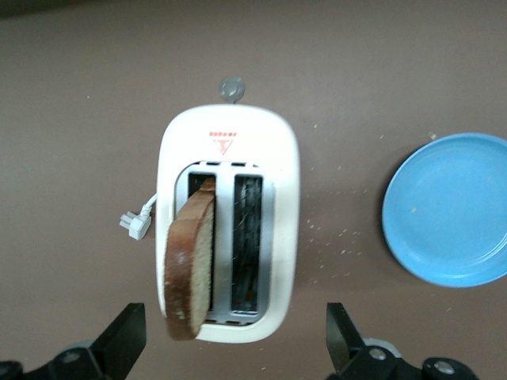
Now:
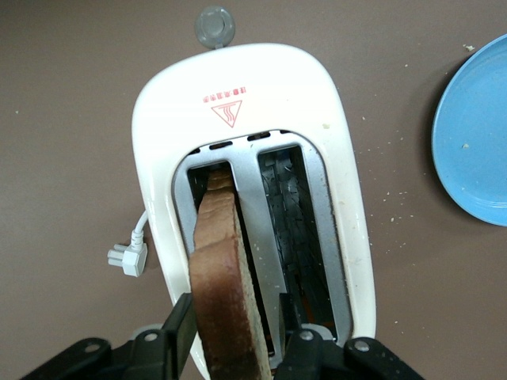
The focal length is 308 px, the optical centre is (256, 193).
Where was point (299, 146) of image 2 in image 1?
[262, 177]
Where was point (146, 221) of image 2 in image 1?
[155, 200]
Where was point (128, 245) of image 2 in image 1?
[138, 214]
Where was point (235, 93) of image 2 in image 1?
[230, 134]
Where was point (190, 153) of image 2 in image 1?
[193, 163]
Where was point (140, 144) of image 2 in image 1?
[165, 150]
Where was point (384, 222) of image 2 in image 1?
[336, 252]
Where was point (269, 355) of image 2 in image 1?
[209, 310]
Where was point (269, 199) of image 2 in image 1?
[239, 207]
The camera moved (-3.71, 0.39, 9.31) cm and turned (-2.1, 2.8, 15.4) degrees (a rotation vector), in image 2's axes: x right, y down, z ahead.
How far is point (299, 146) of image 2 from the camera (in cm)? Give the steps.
Same point in image 1: (262, 177)
Lens distortion: small
Corrected for the turn = (262, 177) rotated by (2.1, -2.8, -15.4) degrees = (241, 167)
Shift in x = 241 − 299 = -58 px
Pixels from centre = 241 − 256 = -15 px
Depth = (focal length × move right − pixels from centre × move ahead) ÷ shift = (308 × (-3.71) − (-15) × 9.31) ÷ (-58) = (-1142.68 − (-139.65)) ÷ (-58) = -1003.03 ÷ (-58) = 17.3 cm
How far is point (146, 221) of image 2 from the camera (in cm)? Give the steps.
Same point in image 1: (155, 200)
Lens distortion: small
Corrected for the turn = (155, 200) rotated by (2.1, -2.8, -15.4) degrees = (143, 218)
Shift in x = 143 − 146 = -3 px, too small to triangulate
Depth ≈ 33.9 cm
